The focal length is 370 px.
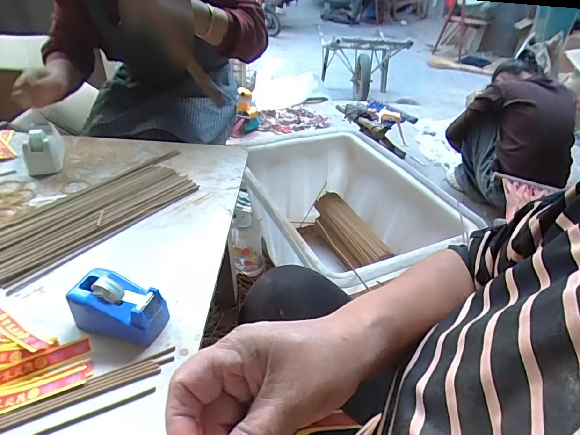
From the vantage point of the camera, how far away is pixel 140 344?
41.7 centimetres

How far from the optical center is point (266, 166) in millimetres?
1131

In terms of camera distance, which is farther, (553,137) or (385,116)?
(385,116)

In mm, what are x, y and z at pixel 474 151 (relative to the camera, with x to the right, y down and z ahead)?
(665, -238, 1346)

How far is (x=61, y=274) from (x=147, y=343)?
0.592 feet

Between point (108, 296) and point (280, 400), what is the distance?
11.73 inches

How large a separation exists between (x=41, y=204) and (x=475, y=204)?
133.9 centimetres

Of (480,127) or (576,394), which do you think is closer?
(576,394)

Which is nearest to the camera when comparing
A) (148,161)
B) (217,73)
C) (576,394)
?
(576,394)

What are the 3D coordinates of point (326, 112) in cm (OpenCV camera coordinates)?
(19.2, -54.5, 195.2)

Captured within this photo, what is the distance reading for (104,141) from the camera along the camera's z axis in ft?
2.632

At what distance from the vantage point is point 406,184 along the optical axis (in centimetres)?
102.7

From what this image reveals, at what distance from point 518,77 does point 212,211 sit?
48.65 inches

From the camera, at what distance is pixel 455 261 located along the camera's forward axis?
32.2 cm

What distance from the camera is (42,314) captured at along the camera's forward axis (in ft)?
1.469

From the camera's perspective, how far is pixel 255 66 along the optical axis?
2.157 m

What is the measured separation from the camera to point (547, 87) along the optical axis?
1.283 m

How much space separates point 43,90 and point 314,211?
77.2cm

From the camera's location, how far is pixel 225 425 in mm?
195

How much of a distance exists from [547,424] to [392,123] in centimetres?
148.2

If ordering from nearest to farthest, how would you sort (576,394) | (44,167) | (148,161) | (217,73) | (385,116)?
1. (576,394)
2. (44,167)
3. (148,161)
4. (217,73)
5. (385,116)

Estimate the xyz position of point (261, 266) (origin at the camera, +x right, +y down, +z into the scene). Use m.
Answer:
(-0.082, 0.143, 1.081)

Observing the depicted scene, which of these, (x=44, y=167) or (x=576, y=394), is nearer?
(x=576, y=394)
